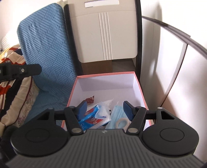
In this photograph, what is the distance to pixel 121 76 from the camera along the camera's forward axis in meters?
0.47

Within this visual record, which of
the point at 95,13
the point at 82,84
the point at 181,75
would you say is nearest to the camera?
the point at 181,75

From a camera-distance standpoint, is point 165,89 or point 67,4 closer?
point 67,4

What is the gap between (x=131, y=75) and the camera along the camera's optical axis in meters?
0.46

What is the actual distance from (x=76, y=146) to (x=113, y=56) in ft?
1.39

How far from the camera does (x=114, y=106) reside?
17.01 inches

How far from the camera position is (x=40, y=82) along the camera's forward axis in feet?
1.73

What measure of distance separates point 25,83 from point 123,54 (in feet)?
2.07

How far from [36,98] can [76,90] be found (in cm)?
38.7

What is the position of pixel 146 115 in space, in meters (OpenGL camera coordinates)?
(0.040, -0.034, -0.083)

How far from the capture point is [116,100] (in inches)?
18.66

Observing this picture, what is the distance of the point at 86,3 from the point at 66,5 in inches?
3.43

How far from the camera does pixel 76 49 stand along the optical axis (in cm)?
41.4

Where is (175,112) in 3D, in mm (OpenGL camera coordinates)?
(291, -135, -302)

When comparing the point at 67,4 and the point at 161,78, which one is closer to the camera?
the point at 67,4

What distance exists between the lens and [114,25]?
0.35m

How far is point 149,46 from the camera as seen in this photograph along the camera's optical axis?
55.1 centimetres
